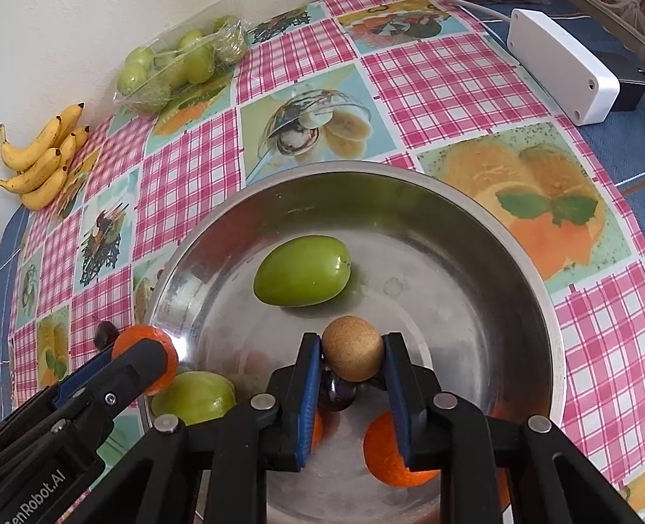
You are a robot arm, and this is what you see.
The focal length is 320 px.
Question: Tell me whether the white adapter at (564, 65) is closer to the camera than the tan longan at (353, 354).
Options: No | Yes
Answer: No

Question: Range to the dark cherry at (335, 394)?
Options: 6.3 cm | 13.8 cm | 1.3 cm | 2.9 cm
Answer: 13.8 cm

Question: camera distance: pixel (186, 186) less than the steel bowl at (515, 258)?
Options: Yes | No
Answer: No

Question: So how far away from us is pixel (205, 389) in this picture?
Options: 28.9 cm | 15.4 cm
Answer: 15.4 cm

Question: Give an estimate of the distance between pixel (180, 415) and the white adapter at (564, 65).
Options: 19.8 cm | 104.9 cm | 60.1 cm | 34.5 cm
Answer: 34.5 cm

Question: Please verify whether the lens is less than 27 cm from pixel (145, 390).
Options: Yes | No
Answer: Yes

